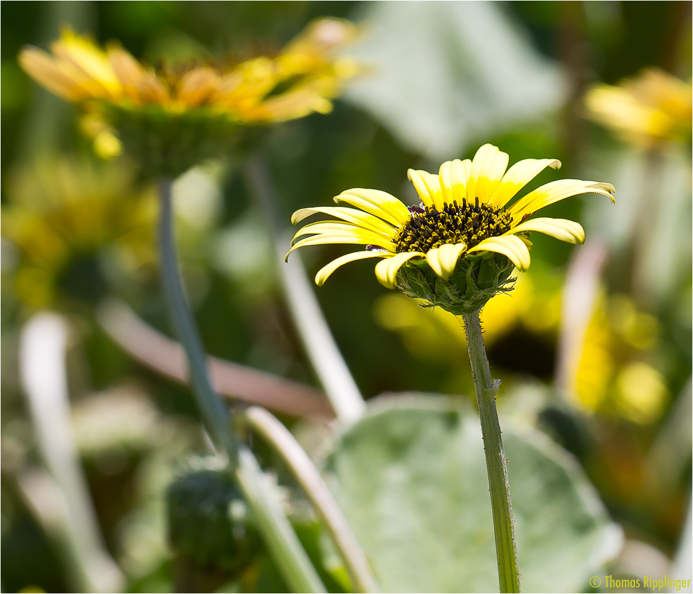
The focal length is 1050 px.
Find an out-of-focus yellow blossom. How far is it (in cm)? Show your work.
Location: (190, 93)
Opposite edges: (35, 79), (357, 68)
Size in the image = sqrt((357 - 35)**2 + (79 - 68)**2) = 322 px
Actual size ~ 5.7 cm
Distance = focal length * actual size / size in the image = 1050 * 5.7 / 322 = 18.6 cm
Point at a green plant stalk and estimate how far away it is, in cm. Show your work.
Location: (222, 421)
Opposite edges: (161, 180), (297, 590)
Size in the image = sqrt((297 - 161)**2 + (590 - 180)**2) = 432 px
Actual size ~ 6.9 cm
Distance = focal length * actual size / size in the image = 1050 * 6.9 / 432 = 16.8 cm
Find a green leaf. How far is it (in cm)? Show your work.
Location: (450, 500)
Opposite edges: (328, 459), (617, 550)
Size in the image = sqrt((617 - 328)**2 + (550 - 459)**2) = 303 px
Actual size ~ 5.4 cm
Distance = focal length * actual size / size in the image = 1050 * 5.4 / 303 = 18.7 cm
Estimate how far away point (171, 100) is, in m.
0.180
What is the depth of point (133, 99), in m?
0.179
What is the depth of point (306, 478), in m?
0.158
